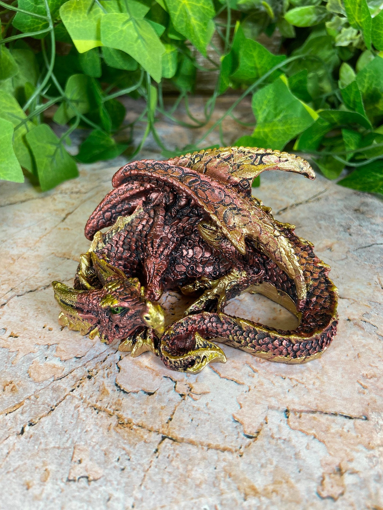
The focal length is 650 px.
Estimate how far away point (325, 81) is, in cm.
39.0
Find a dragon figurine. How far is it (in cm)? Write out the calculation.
Location: (199, 261)
Opposite edges: (80, 255), (330, 279)
Size in pixels = √((330 - 80)² + (279 - 255)²) = 251 px
Actual size ≈ 10.3 cm
Distance = focal length · actual size / size in pixels = 650 · 10.3 / 251 = 26.7 cm
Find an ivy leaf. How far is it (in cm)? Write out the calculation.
Location: (278, 115)
Opposite edges: (278, 149), (280, 76)
Size in pixels = √((280 - 278)² + (149 - 76)²) = 73 px
Actual size ≈ 3.8 cm
Distance = focal length · actual size / size in pixels = 650 · 3.8 / 73 = 33.8 cm
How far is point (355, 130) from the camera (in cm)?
36.0
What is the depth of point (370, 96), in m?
0.339
